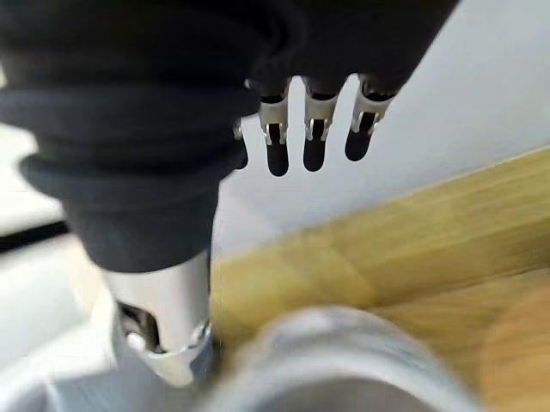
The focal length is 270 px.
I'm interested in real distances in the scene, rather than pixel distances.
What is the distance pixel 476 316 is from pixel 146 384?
6.90 inches

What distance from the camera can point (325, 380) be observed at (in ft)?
0.38

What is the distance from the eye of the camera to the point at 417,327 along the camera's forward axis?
0.15 meters

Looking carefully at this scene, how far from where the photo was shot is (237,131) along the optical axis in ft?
0.24

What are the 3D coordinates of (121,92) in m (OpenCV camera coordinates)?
(-0.022, -0.020, 0.043)

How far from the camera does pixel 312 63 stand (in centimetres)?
5.8

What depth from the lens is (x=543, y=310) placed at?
134mm

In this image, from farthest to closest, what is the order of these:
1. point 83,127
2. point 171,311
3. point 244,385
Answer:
point 244,385 → point 171,311 → point 83,127

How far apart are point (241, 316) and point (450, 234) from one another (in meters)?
0.14

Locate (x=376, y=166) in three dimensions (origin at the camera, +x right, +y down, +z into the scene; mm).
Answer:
(69, -31, 162)

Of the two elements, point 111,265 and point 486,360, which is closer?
point 111,265

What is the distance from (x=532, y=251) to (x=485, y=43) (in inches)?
4.34

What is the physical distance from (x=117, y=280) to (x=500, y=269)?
0.18 metres

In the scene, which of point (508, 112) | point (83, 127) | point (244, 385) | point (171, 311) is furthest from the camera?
point (508, 112)

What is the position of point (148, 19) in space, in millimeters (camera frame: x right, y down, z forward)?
(-16, -27, 37)

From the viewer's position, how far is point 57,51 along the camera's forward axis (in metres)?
0.04

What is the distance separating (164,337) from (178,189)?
0.05 metres

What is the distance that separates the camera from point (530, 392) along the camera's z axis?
0.340 ft

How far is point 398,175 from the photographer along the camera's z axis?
15.9 cm

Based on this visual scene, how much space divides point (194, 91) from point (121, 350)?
0.15 meters

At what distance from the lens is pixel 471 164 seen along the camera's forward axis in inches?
5.76

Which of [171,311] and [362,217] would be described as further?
[362,217]

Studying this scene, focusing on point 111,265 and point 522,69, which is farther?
point 522,69
